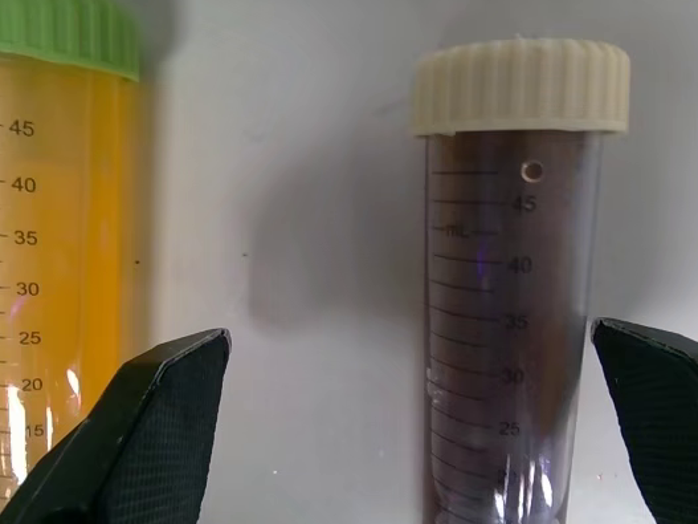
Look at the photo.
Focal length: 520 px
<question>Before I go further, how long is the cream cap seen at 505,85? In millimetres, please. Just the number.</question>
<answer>32</answer>
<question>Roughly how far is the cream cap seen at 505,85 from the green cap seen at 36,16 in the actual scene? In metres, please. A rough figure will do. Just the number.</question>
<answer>0.07</answer>
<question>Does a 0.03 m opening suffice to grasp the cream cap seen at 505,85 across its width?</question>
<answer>yes</answer>
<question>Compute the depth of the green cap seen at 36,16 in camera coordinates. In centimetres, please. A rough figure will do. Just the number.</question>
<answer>8</answer>
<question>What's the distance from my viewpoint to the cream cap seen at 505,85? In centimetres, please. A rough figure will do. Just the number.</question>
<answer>7</answer>
